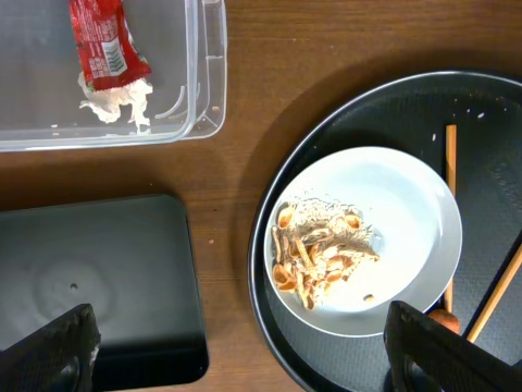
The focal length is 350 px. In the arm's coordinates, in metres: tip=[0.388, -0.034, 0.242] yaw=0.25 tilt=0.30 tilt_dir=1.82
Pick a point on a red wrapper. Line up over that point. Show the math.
Red wrapper: pixel (114, 65)
Going straight down, the gripper lands at: (244, 191)
Offset right in the picture: about -0.107 m
Offset up in the picture: about 0.108 m
Picture right, in the arm's axes = (cos(yaw), sin(yaw)) = (cos(0.25), sin(0.25)) = (0.969, 0.247)
Picture up, in the arm's axes = (-sin(yaw), cos(yaw)) = (-0.247, 0.969)
Move = offset right * picture right + offset up * picture up = -0.107 * (0.969, 0.247) + 0.108 * (-0.247, 0.969) = (-0.130, 0.078) m
New position = tip + move = (0.388, -0.034) + (-0.130, 0.078) = (0.258, 0.044) m
Distance to move = sqrt((-0.130)^2 + 0.078^2) = 0.152 m
Lined up before the move (within 0.02 m)? 0.152 >= 0.02, so no
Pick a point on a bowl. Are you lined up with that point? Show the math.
Bowl: pixel (375, 179)
Going straight down, the gripper lands at: (244, 191)
Offset right in the picture: about 0.124 m
Offset up in the picture: about 0.014 m
Picture right, in the arm's axes = (cos(yaw), sin(yaw)) = (cos(0.25), sin(0.25)) = (0.969, 0.247)
Picture up, in the arm's axes = (-sin(yaw), cos(yaw)) = (-0.247, 0.969)
Move = offset right * picture right + offset up * picture up = 0.124 * (0.969, 0.247) + 0.014 * (-0.247, 0.969) = (0.117, 0.044) m
New position = tip + move = (0.388, -0.034) + (0.117, 0.044) = (0.505, 0.010) m
Distance to move = sqrt(0.117^2 + 0.044^2) = 0.125 m
Lined up (within 0.02 m)? 0.125 >= 0.02, so no
